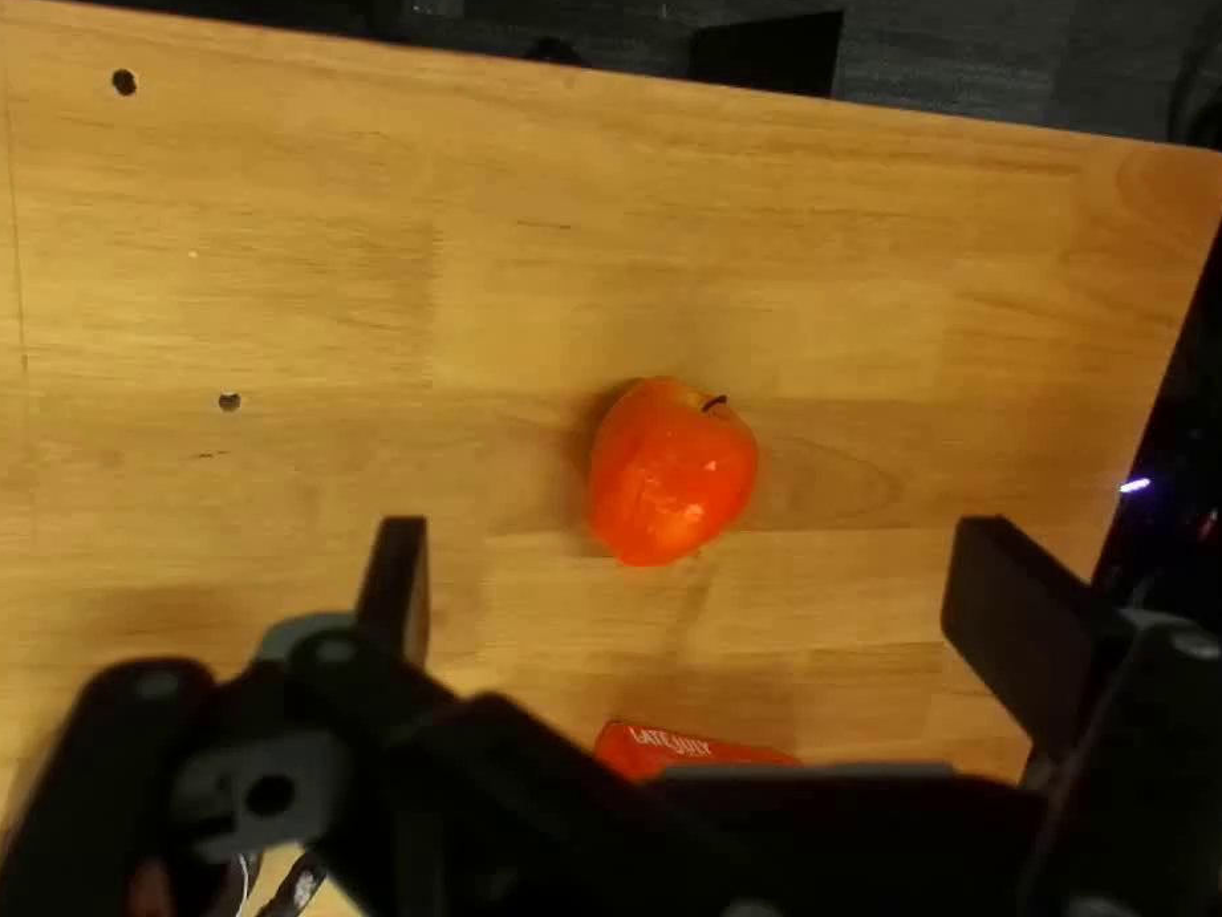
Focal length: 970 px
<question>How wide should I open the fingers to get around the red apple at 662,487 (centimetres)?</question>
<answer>Around 8 cm</answer>
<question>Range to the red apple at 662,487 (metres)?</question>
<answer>Around 0.42 m</answer>
